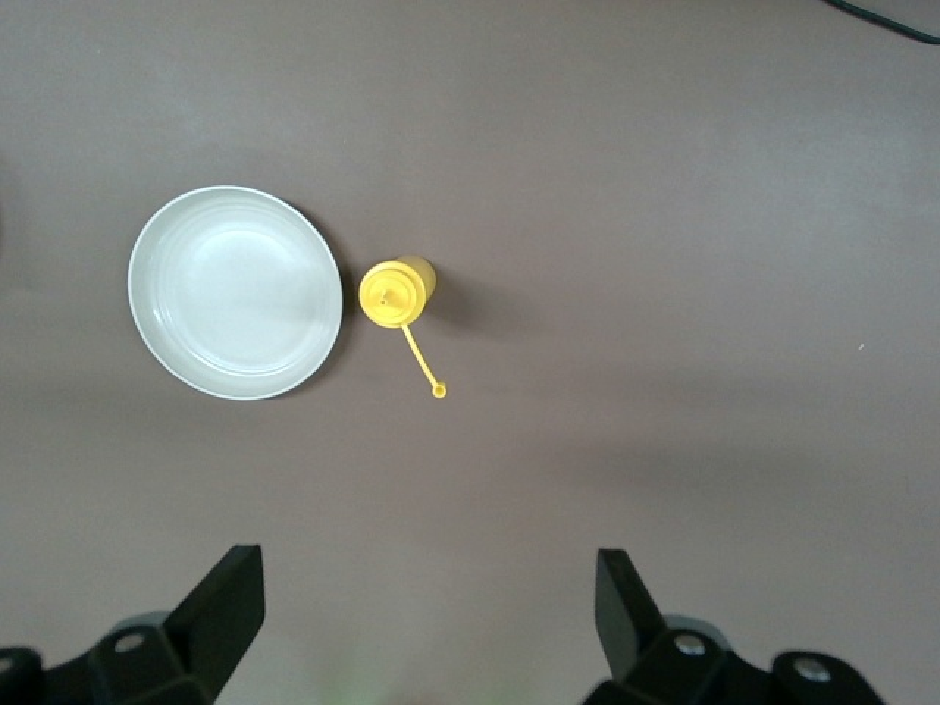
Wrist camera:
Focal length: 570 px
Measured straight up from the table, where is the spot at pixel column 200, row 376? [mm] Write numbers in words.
Sixteen millimetres.

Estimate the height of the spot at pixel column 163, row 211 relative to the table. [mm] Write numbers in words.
Twenty-five millimetres.

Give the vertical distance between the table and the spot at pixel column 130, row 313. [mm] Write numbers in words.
Zero millimetres.

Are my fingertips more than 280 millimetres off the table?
Yes.

